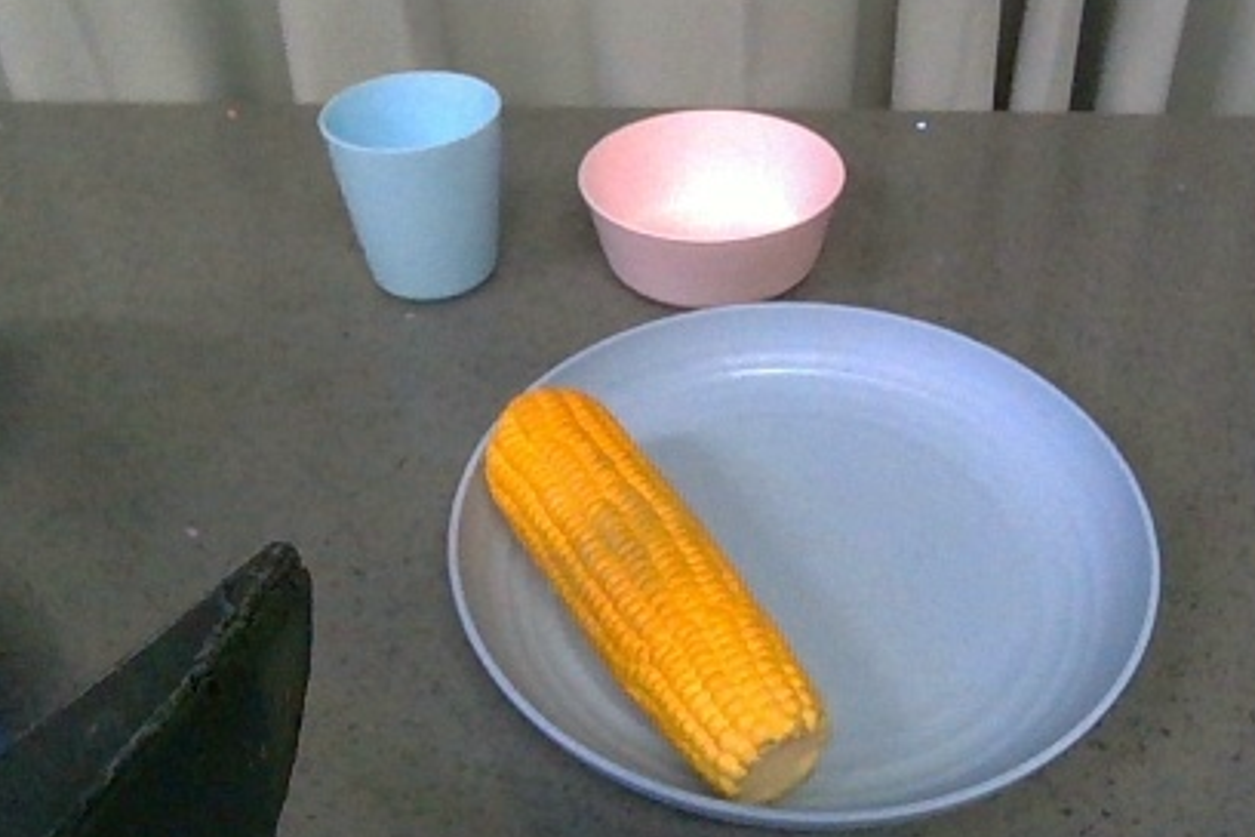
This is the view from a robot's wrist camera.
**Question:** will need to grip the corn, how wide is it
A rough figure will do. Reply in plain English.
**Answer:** I'd put it at 0.04 m.

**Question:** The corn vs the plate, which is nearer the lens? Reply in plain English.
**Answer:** The corn, by the look of it.

